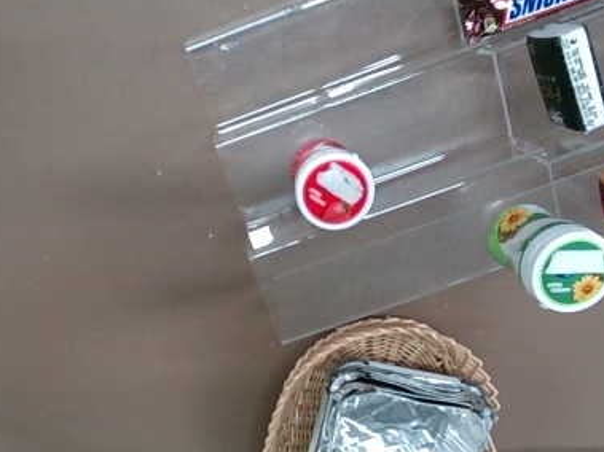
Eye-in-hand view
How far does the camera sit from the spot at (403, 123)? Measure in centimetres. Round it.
58
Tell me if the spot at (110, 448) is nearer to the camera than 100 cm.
yes
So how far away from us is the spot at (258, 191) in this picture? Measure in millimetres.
575
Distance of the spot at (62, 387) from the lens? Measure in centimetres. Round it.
62
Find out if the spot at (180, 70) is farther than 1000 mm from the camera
no
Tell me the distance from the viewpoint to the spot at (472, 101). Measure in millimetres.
578
